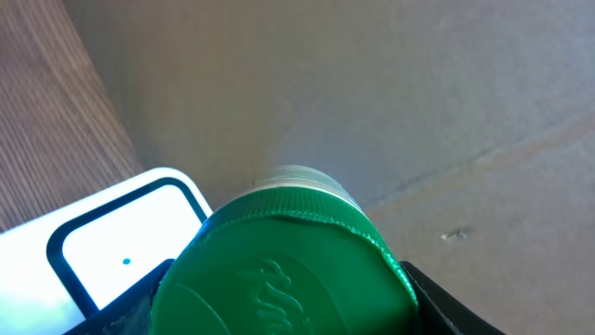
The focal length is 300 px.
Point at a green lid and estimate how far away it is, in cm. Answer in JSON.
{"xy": [285, 269], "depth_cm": 7.0}
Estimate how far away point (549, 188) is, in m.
0.188
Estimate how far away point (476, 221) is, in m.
0.207
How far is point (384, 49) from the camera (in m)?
0.217
